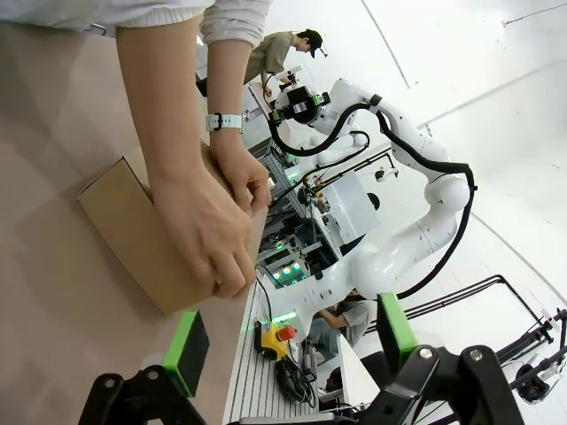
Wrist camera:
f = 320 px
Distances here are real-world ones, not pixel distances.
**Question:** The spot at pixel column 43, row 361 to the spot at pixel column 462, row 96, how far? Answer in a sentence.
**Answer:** In the real scene, the spot at pixel column 43, row 361 and the spot at pixel column 462, row 96 are separated by 4.61 m, point to point.

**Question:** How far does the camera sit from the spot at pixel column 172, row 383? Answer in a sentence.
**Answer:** The picture puts the spot at pixel column 172, row 383 at a depth of 0.09 m.

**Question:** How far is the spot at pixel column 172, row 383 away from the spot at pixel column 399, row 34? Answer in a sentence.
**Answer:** The Euclidean distance from the spot at pixel column 172, row 383 to the spot at pixel column 399, row 34 measures 4.31 m.

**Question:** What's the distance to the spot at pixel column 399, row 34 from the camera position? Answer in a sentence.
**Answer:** The picture puts the spot at pixel column 399, row 34 at a depth of 3.39 m.

